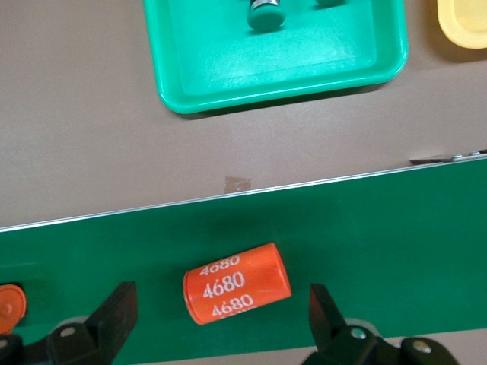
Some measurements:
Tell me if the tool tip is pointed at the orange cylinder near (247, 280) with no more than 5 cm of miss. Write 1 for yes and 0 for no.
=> 1
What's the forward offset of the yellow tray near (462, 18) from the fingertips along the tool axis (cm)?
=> Approximately 16 cm.
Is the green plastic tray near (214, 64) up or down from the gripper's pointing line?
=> The gripper should go up.
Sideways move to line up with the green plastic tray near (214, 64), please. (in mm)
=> Around 22 mm left.
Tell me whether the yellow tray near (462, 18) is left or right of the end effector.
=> Right, judging by the image.
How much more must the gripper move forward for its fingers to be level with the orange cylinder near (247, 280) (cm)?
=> 6 cm in the pointing direction.
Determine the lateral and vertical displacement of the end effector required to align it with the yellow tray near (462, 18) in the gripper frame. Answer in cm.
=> It's 23 cm right and 21 cm up.
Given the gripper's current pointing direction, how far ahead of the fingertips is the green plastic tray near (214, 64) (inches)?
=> That'd be 7 in.
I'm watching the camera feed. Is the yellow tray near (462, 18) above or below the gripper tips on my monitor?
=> The yellow tray near (462, 18) appears above the gripper tips in the picture.
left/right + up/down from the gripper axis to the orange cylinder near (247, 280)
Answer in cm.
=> Go 1 cm right and 2 cm down.
